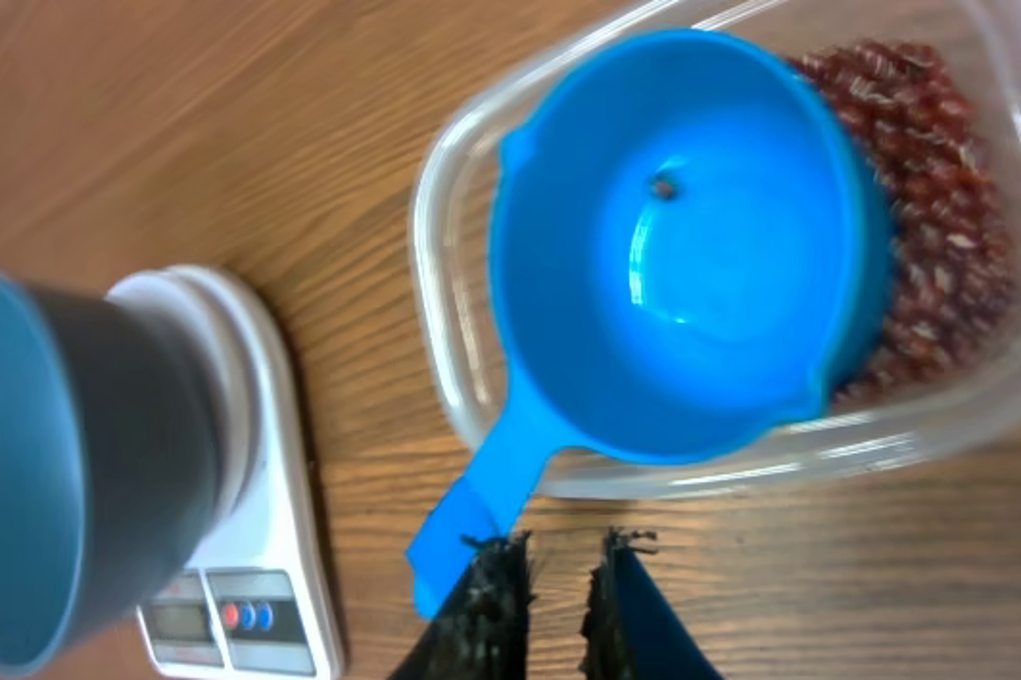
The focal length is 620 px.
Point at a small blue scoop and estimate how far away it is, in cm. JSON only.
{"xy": [693, 227], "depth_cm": 16.0}
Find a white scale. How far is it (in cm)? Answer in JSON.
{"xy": [240, 623], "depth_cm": 31.7}
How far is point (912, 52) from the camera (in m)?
0.152
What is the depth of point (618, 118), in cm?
14.8
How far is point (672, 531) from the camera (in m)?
0.227
